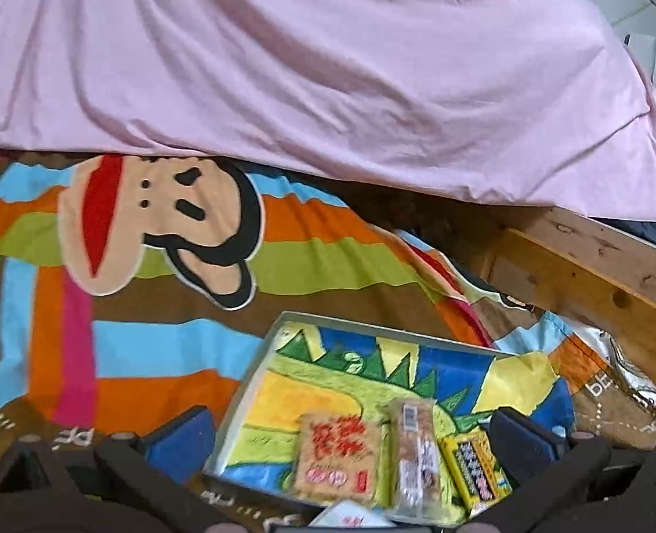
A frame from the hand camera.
**How distant is the point at x=95, y=382 from the point at x=339, y=500? (in metres) Answer in a sentence.**
As the crow flies, the point at x=339, y=500 to the point at x=95, y=382 is 0.274 meters.

**Determine whether the point at x=339, y=500 or the point at x=328, y=282 is closer to the camera. Answer in a sentence.**
Checking the point at x=339, y=500 against the point at x=328, y=282, the one with less depth is the point at x=339, y=500.

**distance from camera to the point at x=95, y=382? (in metres) Answer in a sentence.**
The estimated depth of the point at x=95, y=382 from the camera is 0.388 meters.

**Work out how far the point at x=629, y=241 is from the camera's viewpoint. (in metres) Answer in a sentence.**
Relative to the camera, the point at x=629, y=241 sits at a depth of 0.533 meters.

**Determine the distance from the point at x=421, y=479 to the point at x=629, y=241. (in metres) Answer in a sentence.**
The 3D distance between the point at x=421, y=479 and the point at x=629, y=241 comes to 0.483 meters.

**Give me the range from the camera to the point at x=505, y=522. (in metres) Answer in a sentence.**
The depth of the point at x=505, y=522 is 0.057 meters.

